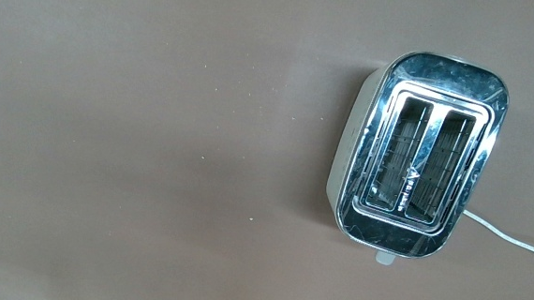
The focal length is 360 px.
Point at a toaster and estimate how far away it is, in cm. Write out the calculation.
Location: (423, 124)
Edges: (372, 246), (452, 57)
Apparent size = √((452 - 372)² + (246 - 57)²) = 205 px
True size ≈ 24.3 cm
Distance from the camera = focal length · true size / apparent size = 360 · 24.3 / 205 = 42.7 cm
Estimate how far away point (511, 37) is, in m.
0.55
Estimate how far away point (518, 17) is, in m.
0.54
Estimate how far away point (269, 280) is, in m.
0.69
